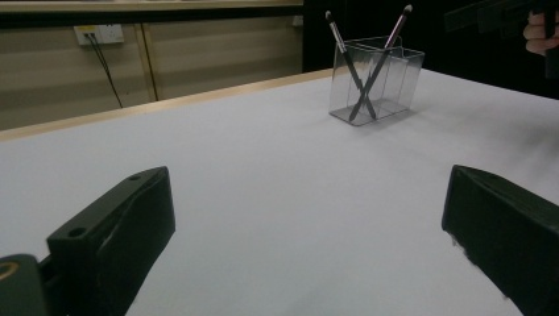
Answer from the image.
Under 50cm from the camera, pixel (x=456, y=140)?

Yes.

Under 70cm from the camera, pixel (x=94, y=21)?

No.

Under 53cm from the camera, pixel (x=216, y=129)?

Yes.

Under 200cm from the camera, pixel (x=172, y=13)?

Yes.

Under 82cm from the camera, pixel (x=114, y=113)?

Yes.

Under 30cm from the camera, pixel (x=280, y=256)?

Yes.

